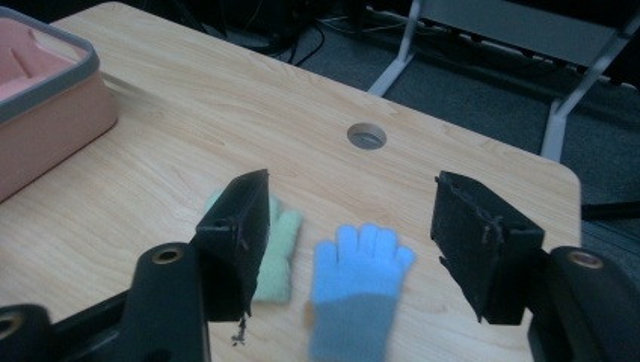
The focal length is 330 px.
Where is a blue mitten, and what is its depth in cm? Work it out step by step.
Position in the image: (363, 264)
Endpoints: (313, 289), (398, 297)
Apparent size = √((398 − 313)² + (297 − 289)²) = 85 px
True size ≈ 7.0 cm
Depth = focal length × true size ÷ apparent size = 330 × 7.0 ÷ 85 = 27.2 cm
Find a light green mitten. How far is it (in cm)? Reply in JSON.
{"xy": [273, 276], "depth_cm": 26.9}
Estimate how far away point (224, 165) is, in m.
0.37
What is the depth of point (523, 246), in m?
0.07
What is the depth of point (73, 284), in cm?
27.1
